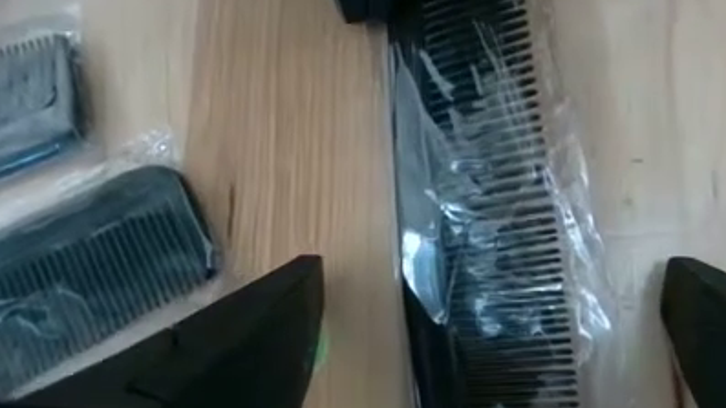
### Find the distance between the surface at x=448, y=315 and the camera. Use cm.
roughly 9.6 cm

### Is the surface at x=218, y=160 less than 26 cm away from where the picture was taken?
yes

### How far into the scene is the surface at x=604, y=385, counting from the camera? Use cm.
roughly 9.1 cm

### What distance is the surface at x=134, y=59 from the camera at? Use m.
roughly 0.115 m

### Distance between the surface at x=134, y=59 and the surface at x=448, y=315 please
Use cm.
roughly 7.5 cm

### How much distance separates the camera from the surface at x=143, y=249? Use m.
roughly 0.107 m

